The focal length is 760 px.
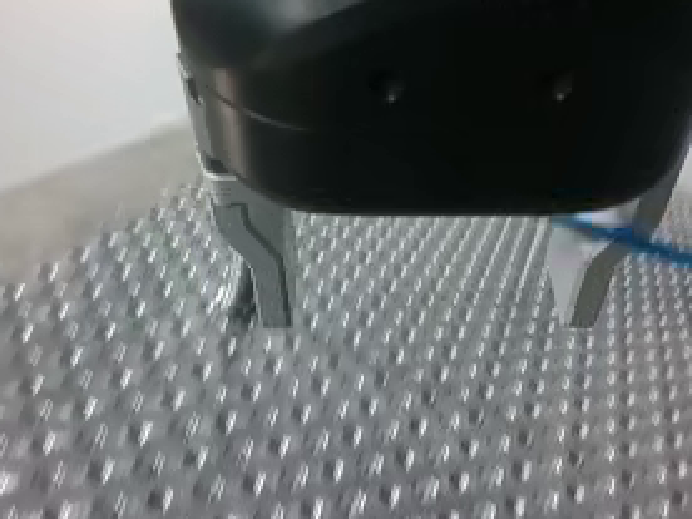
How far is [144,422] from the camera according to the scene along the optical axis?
0.814 ft

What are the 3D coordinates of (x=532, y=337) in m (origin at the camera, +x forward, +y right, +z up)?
(0.367, 0.091, -0.038)

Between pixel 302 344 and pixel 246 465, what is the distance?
0.252 feet

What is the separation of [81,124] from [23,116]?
126mm

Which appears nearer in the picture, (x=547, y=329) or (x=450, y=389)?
(x=450, y=389)

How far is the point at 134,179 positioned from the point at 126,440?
206 millimetres

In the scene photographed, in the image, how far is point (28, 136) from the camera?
1.479 metres

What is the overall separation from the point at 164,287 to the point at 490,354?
0.146m

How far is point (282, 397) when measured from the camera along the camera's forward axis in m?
0.277

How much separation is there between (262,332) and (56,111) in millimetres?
1270

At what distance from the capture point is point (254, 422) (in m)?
0.261

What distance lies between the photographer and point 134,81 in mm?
1364

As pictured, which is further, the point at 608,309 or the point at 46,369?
the point at 608,309

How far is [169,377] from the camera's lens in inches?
10.72

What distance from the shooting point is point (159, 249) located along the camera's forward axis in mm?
351

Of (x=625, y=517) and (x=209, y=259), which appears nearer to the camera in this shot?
(x=625, y=517)

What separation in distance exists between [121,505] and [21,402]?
0.053m

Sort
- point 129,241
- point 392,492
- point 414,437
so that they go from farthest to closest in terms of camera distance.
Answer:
point 129,241 > point 414,437 > point 392,492

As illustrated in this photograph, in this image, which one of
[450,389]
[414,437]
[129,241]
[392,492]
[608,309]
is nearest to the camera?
[392,492]

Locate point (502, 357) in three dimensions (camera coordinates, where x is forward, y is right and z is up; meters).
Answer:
(0.342, 0.071, -0.044)

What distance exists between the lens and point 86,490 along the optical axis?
0.718ft

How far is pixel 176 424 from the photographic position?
0.823 feet

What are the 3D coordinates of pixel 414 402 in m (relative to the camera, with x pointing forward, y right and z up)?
(0.295, 0.027, -0.056)
